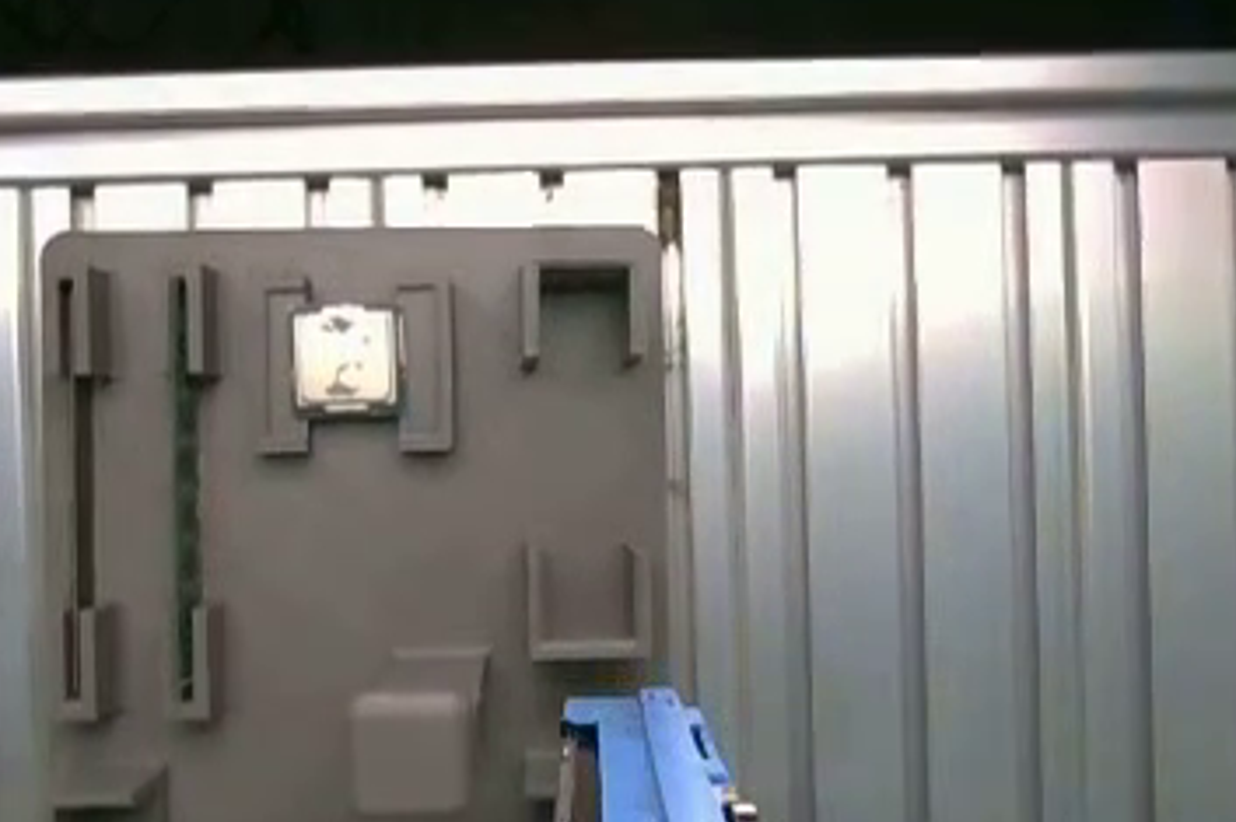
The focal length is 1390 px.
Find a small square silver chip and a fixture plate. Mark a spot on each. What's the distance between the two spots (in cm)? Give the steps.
Small square silver chip: at (337, 358), depth ≈ 44.8 cm
Fixture plate: at (292, 666), depth ≈ 46.1 cm
Difference in the image plane ≈ 10.3 cm
Depth difference = 46.1 − 44.8 = 1.3 cm
Total distance = √(difference in the image plane² + depth difference²) = √(10.3² + 1.3²) = 10.4 cm
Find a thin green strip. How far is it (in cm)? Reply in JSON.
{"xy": [187, 533], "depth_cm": 45.4}
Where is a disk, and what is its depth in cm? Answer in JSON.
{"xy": [642, 820], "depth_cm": 16.9}
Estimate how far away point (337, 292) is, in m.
0.455
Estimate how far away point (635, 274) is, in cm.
43.6
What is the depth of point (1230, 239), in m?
0.480
